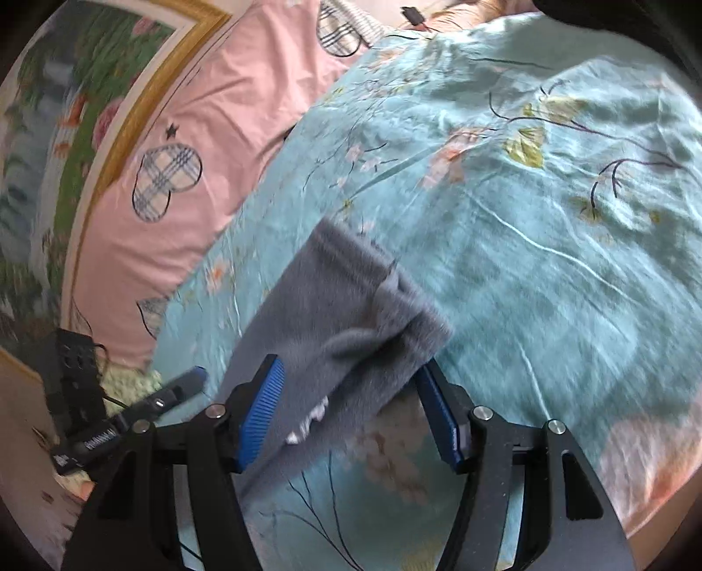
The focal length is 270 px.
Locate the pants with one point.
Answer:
(347, 325)

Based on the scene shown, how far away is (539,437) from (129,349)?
0.993m

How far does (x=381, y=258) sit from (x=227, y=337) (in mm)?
340

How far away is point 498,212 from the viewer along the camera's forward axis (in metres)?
0.115

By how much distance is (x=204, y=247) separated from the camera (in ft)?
2.015

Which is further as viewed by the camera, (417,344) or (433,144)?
(433,144)

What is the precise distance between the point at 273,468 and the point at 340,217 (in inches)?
8.63

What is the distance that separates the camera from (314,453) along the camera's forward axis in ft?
0.453

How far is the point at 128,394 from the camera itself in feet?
1.898

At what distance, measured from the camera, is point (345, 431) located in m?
0.129

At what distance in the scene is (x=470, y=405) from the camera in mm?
79

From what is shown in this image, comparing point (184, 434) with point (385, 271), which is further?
point (385, 271)

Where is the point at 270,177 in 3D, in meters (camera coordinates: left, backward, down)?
(0.165, -0.523, -0.236)

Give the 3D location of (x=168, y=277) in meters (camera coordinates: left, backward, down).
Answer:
(0.479, -0.606, -0.032)

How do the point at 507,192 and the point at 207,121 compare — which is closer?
the point at 507,192

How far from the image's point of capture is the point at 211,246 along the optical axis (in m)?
0.618

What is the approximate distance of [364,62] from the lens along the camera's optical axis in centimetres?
44.2

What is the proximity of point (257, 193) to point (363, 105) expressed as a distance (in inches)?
12.43
